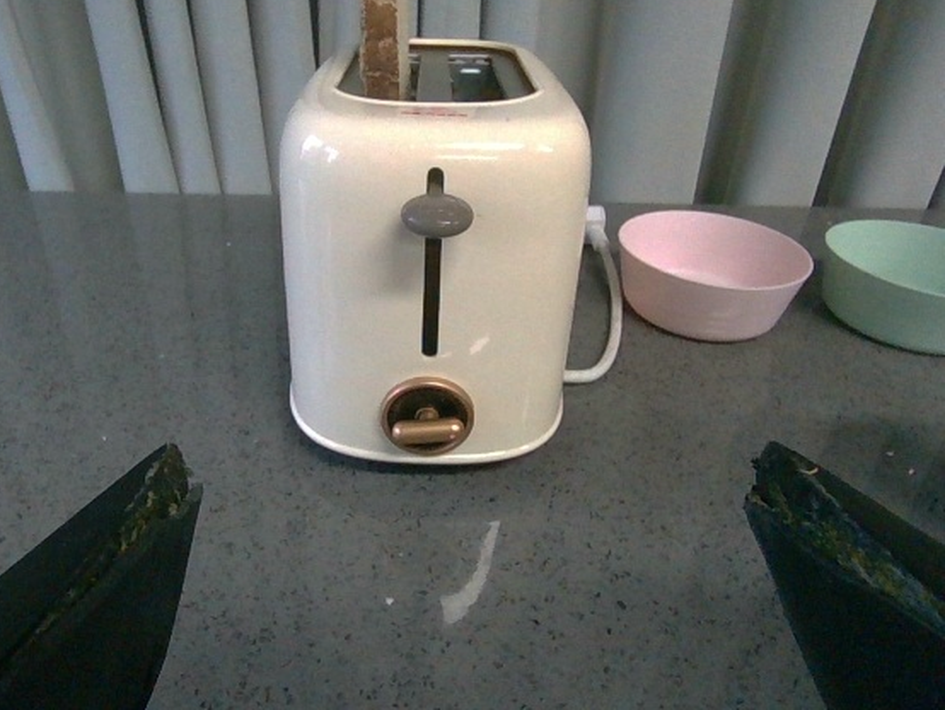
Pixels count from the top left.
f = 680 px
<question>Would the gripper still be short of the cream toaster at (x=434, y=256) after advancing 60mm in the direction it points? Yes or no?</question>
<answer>Yes.</answer>
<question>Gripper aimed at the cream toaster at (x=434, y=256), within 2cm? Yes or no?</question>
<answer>No.</answer>
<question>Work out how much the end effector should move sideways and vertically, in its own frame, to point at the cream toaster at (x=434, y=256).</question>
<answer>4mm right / 37mm down.</answer>
